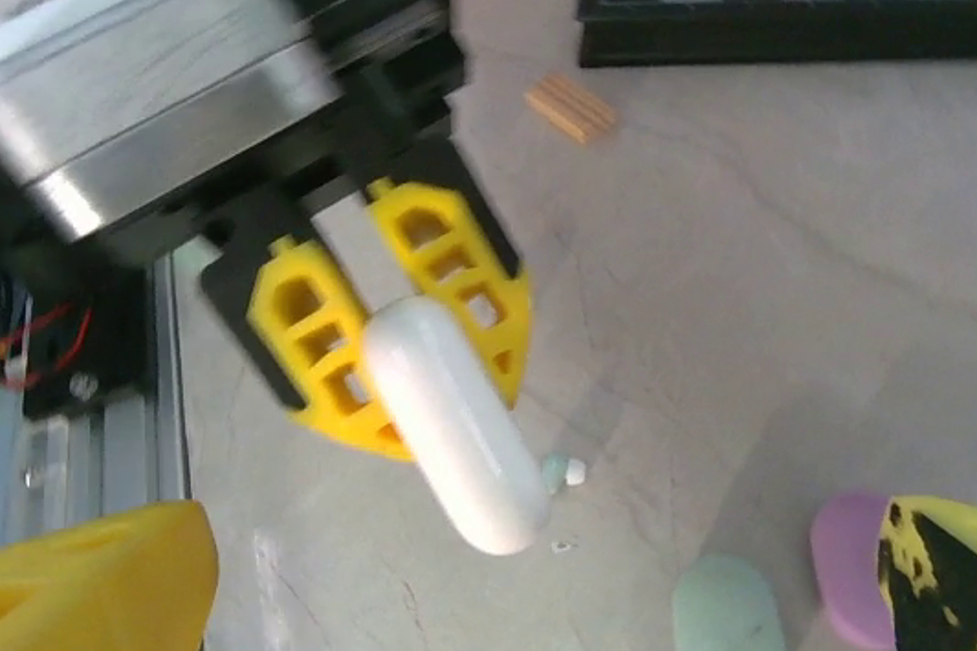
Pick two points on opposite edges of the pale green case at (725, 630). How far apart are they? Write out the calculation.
Actual span ≈ 4.1 cm
Edges: (673, 633), (781, 627)
Span in the image = sqrt((781 - 673)^2 + (633 - 627)^2) = 108 px
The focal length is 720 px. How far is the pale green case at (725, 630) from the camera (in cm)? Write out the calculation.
Depth = focal length * actual span / span in the image = 720 * 4.1 / 108 = 27.3 cm
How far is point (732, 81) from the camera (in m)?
0.501
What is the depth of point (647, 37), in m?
0.501
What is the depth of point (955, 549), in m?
0.077
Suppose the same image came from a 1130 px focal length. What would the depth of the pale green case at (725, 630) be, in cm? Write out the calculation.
Depth = focal length * actual span / span in the image = 1130 * 4.1 / 108 = 42.9 cm
